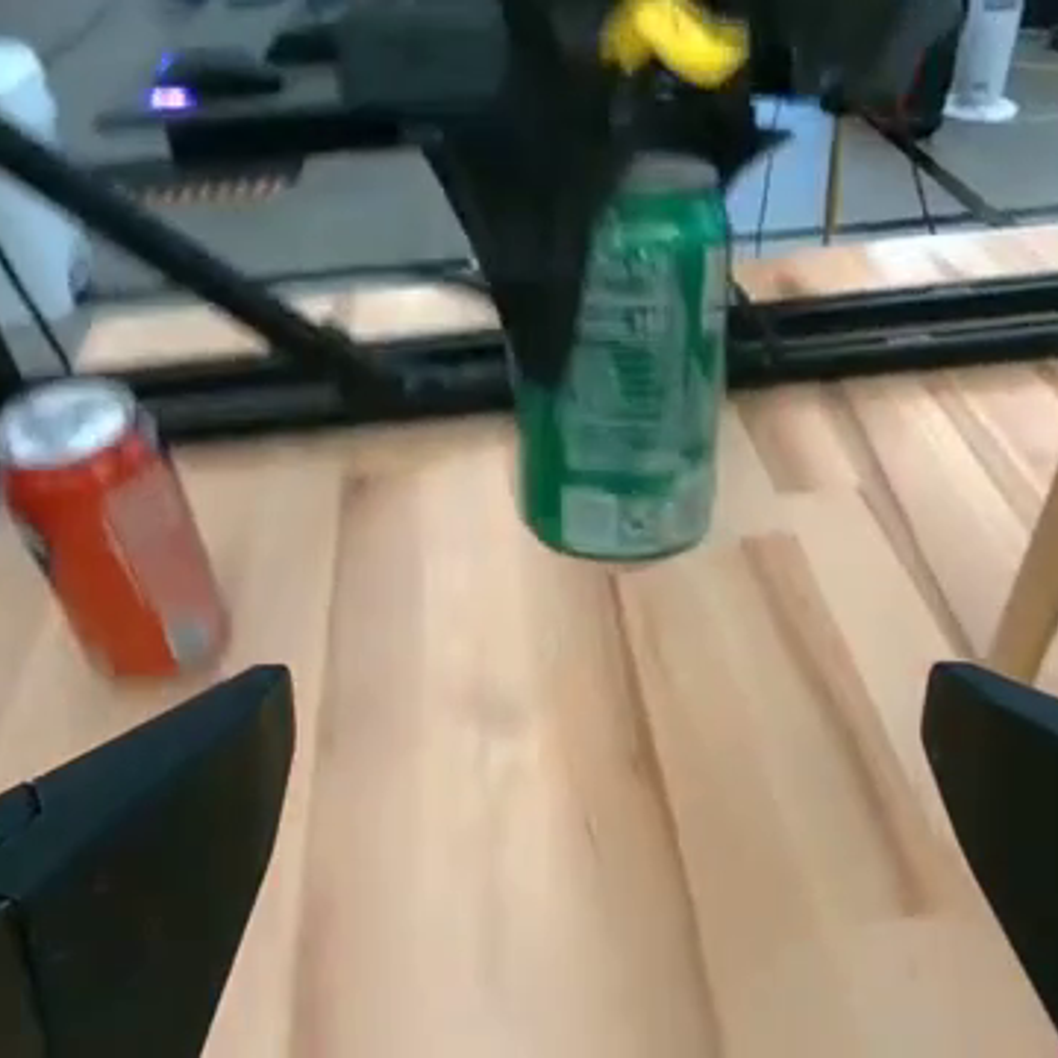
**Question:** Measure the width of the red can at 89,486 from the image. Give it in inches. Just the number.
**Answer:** 2.4

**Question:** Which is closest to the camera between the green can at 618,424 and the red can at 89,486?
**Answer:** green can

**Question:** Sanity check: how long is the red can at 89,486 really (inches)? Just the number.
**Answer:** 5.3

